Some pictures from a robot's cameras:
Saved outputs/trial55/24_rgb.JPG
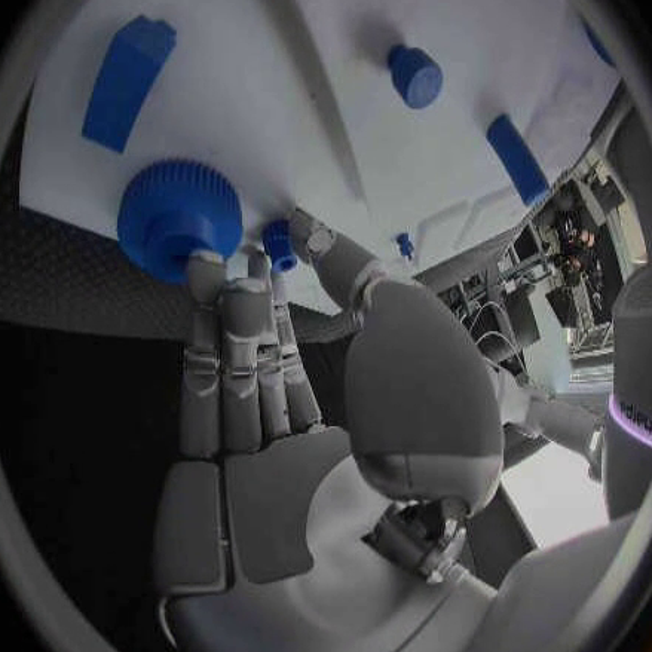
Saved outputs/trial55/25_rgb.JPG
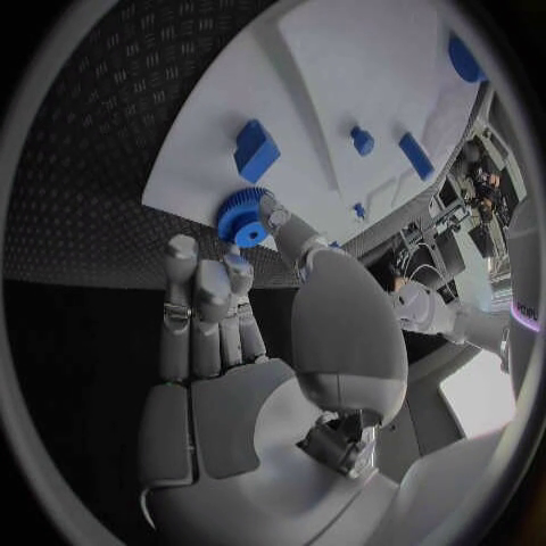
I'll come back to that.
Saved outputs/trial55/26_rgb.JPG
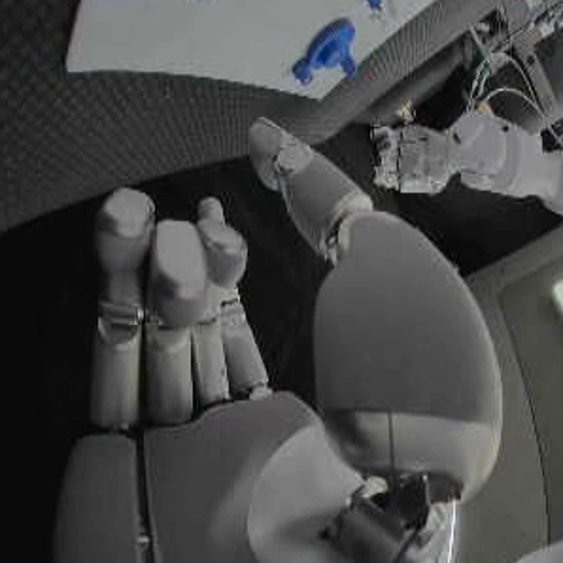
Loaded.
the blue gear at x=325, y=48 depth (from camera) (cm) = 22.0
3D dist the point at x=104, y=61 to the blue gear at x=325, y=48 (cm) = 21.4
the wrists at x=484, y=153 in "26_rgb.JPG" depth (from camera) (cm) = 30.9
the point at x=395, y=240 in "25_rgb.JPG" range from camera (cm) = 107.8
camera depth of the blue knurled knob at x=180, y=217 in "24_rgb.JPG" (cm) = 6.1
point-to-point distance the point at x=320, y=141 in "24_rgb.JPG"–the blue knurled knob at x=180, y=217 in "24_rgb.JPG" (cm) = 6.3
